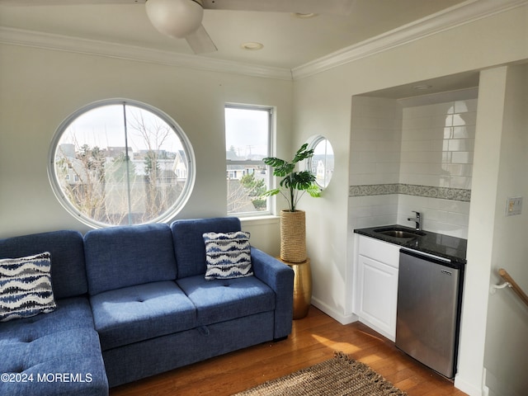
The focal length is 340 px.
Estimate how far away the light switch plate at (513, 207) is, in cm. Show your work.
Edge pixels: (514, 197), (514, 215)
True size ≈ 12.1 cm
Size in the image = 215 - 197 = 18 px
Distance from the camera = focal length × true size / size in the image = 340 × 12.1 / 18 = 228.6 cm
